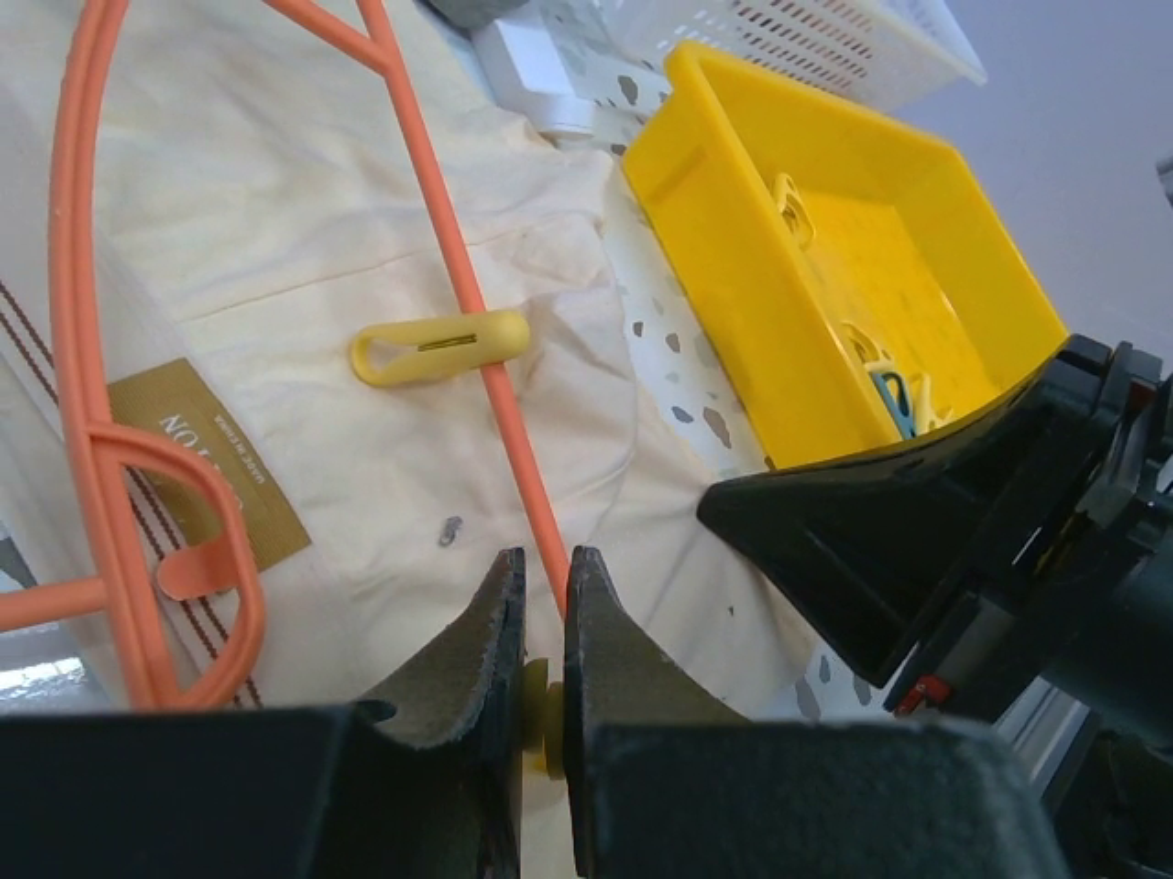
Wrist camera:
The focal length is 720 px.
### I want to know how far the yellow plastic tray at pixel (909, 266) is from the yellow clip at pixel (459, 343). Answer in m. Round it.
0.47

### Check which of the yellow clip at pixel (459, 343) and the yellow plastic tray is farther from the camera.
yellow plastic tray

